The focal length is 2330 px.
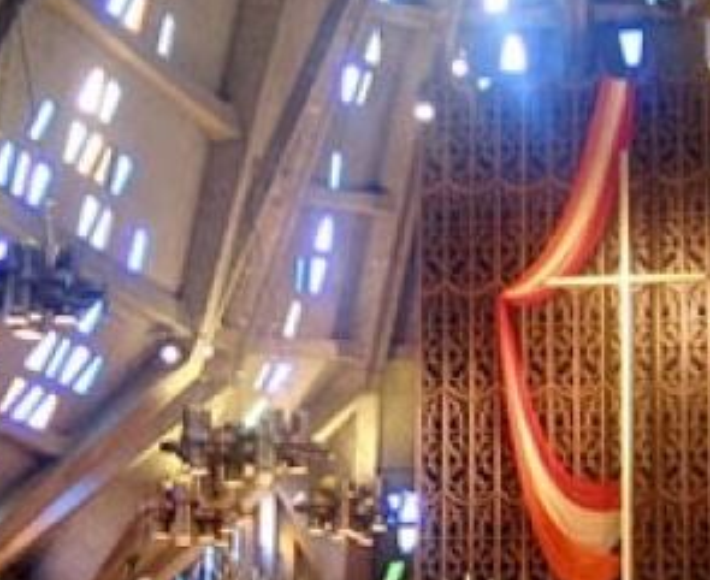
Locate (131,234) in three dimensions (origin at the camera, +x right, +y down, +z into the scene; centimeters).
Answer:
(-252, -62, 2616)

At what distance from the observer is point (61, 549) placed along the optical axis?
1214 inches

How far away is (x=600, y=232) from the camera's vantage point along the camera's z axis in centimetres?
2775

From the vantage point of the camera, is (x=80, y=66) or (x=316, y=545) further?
(x=316, y=545)

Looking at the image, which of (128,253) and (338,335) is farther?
(338,335)

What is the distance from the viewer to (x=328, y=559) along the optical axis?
107 feet

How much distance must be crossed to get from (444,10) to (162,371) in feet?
22.1

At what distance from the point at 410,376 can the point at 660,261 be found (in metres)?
6.13

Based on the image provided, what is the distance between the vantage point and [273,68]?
26.3 m

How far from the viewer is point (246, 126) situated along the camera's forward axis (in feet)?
86.5

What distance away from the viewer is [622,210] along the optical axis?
27.8 metres

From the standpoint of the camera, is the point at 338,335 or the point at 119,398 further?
the point at 338,335

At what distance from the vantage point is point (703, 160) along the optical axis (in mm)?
27830

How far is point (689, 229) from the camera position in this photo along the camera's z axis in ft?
91.2

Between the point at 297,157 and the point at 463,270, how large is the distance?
245cm

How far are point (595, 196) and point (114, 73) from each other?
6.24 meters

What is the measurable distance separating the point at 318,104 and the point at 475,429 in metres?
4.34

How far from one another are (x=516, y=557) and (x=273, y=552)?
5.97 m

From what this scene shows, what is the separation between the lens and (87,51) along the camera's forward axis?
2402cm

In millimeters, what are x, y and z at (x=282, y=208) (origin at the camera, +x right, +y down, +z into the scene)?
(-891, -1009, 28808)

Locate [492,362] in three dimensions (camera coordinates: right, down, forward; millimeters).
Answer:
(1641, 869, 28141)
